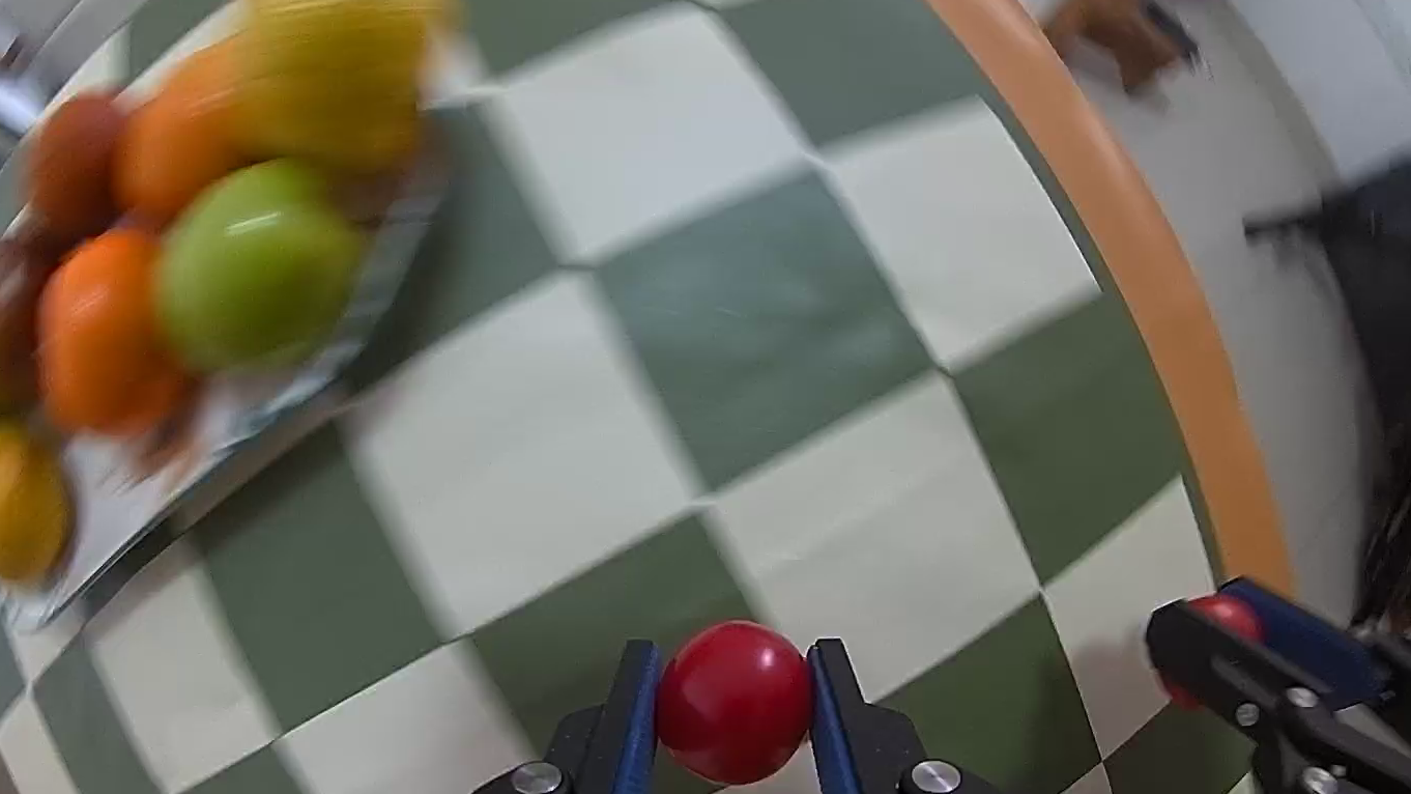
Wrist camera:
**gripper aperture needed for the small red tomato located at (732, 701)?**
Best guess: 2.8 centimetres.

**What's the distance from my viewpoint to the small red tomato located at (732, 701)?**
Approximately 10.9 centimetres.

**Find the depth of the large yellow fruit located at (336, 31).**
The depth is 9.1 centimetres.

